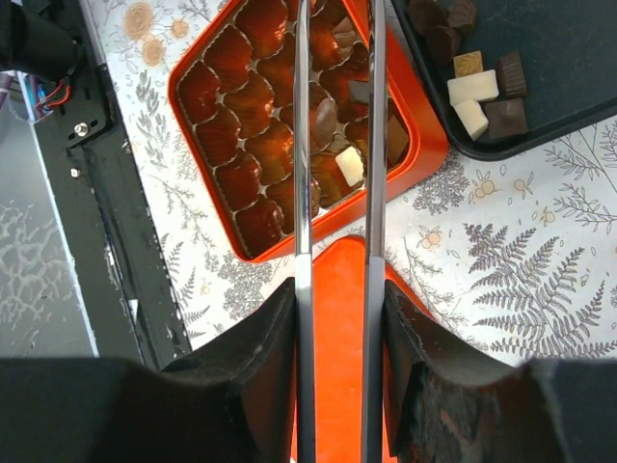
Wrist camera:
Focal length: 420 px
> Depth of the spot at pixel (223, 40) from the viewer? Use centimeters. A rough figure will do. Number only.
34
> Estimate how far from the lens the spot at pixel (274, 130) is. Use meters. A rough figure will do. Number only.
0.36
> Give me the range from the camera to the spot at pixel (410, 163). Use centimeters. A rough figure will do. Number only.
26
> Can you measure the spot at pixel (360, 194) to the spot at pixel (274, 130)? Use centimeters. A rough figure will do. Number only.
11
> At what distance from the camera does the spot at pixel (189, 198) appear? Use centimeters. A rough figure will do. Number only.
44
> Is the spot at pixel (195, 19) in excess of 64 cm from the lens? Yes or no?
no
